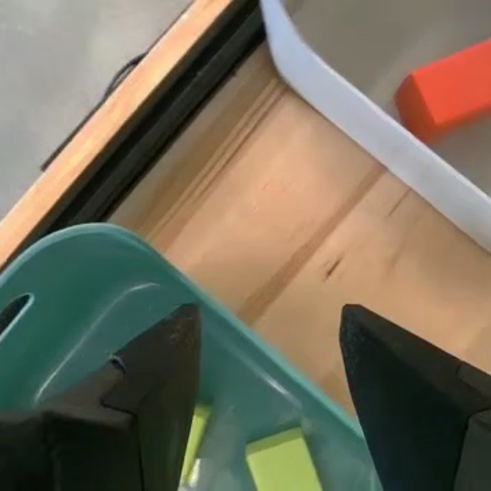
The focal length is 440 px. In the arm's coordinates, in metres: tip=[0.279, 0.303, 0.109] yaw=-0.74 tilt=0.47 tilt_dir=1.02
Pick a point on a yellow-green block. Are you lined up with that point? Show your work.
Yellow-green block: pixel (280, 457)
Going straight down, the gripper lands at: (280, 313)
Error right in the image ≈ 0.000 m
Error up in the image ≈ -0.067 m
Image right, in the arm's axes = (cos(yaw), sin(yaw)) = (cos(-0.74), sin(-0.74)) = (0.738, -0.674)
Image up, in the arm's axes = (-sin(yaw), cos(yaw)) = (0.674, 0.738)
Move = error right × image right + error up × image up = 0.000 × (0.738, -0.674) + (-0.067) × (0.674, 0.738) = (-0.045, -0.049) m
Goal = tip + move = (0.279, 0.303) + (-0.045, -0.049) = (0.234, 0.254) m
Length of the move = √((-0.045)² + (-0.049)²) = 0.067 m
Lined up (within 0.02 m)? 0.067 ≥ 0.02, so no
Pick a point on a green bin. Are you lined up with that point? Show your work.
Green bin: pixel (92, 287)
Going straight down, the gripper lands at: (280, 313)
Error right in the image ≈ -0.089 m
Error up in the image ≈ 0.013 m
Image right, in the arm's axes = (cos(yaw), sin(yaw)) = (cos(-0.74), sin(-0.74)) = (0.738, -0.674)
Image up, in the arm's axes = (-sin(yaw), cos(yaw)) = (0.674, 0.738)
Move = error right × image right + error up × image up = -0.089 × (0.738, -0.674) + 0.013 × (0.674, 0.738) = (-0.057, 0.070) m
Goal = tip + move = (0.279, 0.303) + (-0.057, 0.070) = (0.222, 0.373) m
Length of the move = √((-0.057)² + 0.070²) = 0.090 m
Lined up (within 0.02 m)? 0.090 ≥ 0.02, so no
